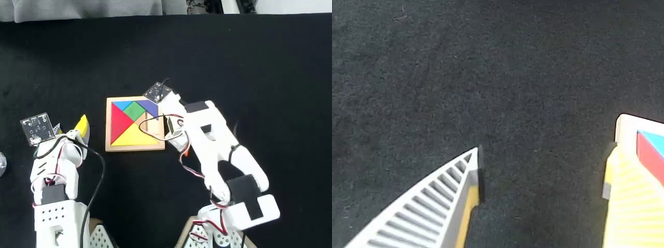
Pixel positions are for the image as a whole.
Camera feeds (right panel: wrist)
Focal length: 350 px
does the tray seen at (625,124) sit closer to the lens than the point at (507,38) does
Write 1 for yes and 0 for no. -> 1
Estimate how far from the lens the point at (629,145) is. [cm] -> Roughly 20.9 cm.
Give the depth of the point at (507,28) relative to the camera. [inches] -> I'd estimate 10.2 in.
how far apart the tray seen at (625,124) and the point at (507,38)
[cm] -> I get 10.2 cm.
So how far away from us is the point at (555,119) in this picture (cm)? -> Somewhere near 22.2 cm.
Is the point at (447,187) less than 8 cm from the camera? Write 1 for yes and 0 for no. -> 0
